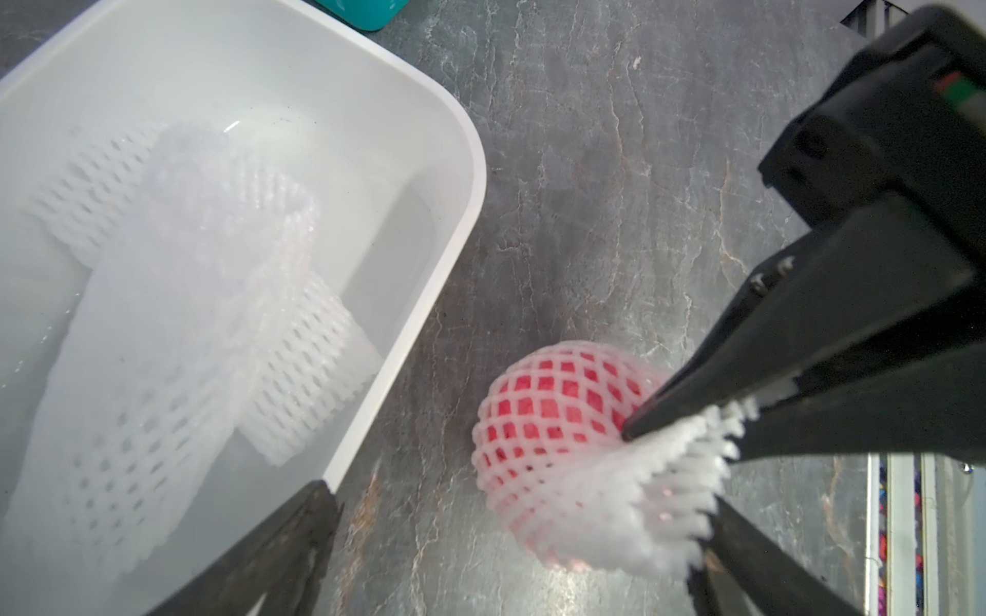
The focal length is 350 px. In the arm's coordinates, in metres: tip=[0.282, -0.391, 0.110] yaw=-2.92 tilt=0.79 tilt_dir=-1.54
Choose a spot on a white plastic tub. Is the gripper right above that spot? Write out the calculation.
White plastic tub: pixel (262, 67)
Spot straight below the gripper: (464, 461)
Offset right in the picture ≈ -0.111 m
Offset up in the picture ≈ 0.178 m
Picture right, in the arm's axes = (cos(yaw), sin(yaw)) = (cos(-2.92), sin(-2.92)) = (-0.976, -0.220)
Picture up, in the arm's axes = (-sin(yaw), cos(yaw)) = (0.220, -0.976)
Move = offset right · picture right + offset up · picture up = -0.111 · (-0.976, -0.220) + 0.178 · (0.220, -0.976) = (0.147, -0.149) m
Goal = tip + move = (0.282, -0.391) + (0.147, -0.149) = (0.429, -0.540) m
Length of the move = √(0.147² + (-0.149)²) = 0.209 m
Lined up (within 0.02 m)? 0.209 ≥ 0.02, so no
